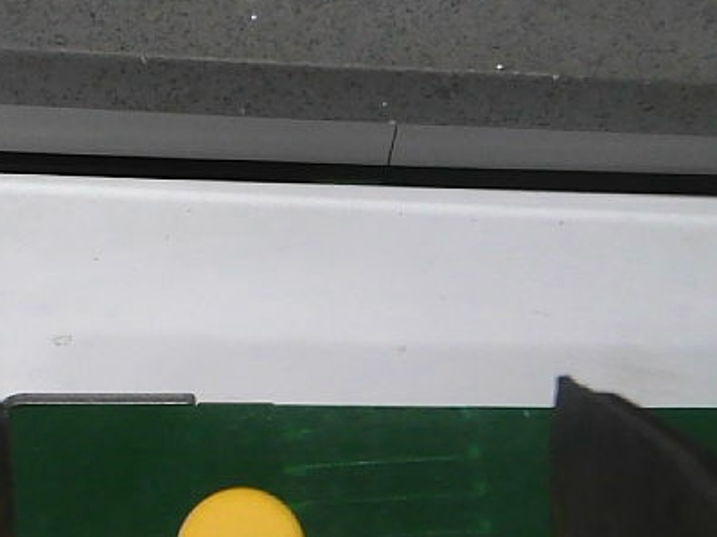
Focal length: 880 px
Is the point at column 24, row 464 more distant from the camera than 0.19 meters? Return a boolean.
true
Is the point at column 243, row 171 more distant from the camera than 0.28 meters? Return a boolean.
true
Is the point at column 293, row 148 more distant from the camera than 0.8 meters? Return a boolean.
false
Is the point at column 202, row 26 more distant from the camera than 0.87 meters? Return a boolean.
false
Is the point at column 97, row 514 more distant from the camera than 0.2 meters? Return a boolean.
true
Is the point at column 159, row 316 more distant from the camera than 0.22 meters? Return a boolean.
true
